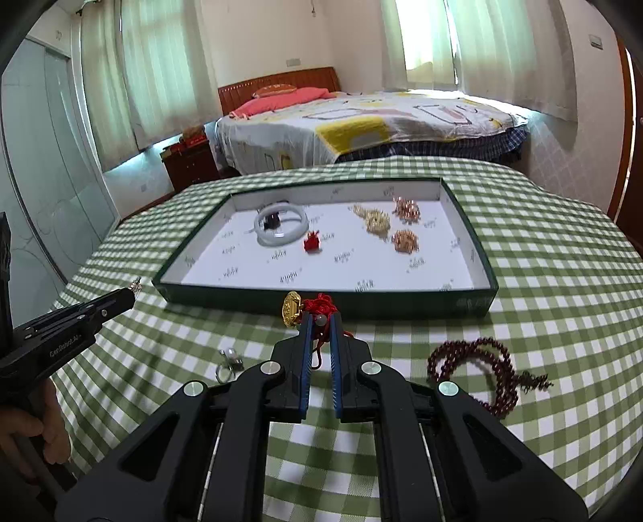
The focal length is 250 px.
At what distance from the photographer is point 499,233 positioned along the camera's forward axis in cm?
24.7

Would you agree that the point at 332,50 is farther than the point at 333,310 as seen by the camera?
Yes

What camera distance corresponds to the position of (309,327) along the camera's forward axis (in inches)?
4.29

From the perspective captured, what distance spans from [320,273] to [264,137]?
840mm

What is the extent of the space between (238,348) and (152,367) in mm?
97

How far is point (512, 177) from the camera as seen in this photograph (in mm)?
401

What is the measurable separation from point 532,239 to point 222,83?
2.74 metres

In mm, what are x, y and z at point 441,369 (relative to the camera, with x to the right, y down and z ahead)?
(83, 77, 146)

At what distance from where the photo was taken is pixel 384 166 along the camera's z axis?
0.49m

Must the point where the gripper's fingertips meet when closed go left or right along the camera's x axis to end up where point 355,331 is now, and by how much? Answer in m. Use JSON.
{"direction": "right", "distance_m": 0.025}

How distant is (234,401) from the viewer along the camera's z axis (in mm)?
61

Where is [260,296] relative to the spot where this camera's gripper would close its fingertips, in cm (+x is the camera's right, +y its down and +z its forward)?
(-5.1, -0.6, 6.7)

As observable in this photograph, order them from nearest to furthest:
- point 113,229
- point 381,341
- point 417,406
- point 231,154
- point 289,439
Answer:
point 417,406 → point 289,439 → point 381,341 → point 231,154 → point 113,229

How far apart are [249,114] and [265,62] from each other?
91.5 centimetres

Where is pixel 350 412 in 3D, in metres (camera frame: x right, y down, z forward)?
(0.009, 0.047, 0.064)

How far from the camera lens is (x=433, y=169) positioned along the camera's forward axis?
0.46 meters

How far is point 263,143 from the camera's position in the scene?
0.91 metres

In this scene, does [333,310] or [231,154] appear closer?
[333,310]

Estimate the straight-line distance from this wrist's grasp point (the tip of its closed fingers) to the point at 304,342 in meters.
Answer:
0.03

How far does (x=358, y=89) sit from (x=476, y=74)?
146.2 cm

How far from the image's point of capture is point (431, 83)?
135.8cm

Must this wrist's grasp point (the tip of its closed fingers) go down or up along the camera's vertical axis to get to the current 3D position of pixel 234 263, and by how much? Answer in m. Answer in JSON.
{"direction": "up", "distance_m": 0.031}

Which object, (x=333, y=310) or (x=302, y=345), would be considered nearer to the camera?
(x=302, y=345)

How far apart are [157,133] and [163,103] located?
30.6cm

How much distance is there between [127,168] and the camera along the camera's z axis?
1.80 metres

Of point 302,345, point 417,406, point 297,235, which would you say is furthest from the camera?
point 297,235

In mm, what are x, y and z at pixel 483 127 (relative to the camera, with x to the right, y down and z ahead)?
(738, -601, 834)
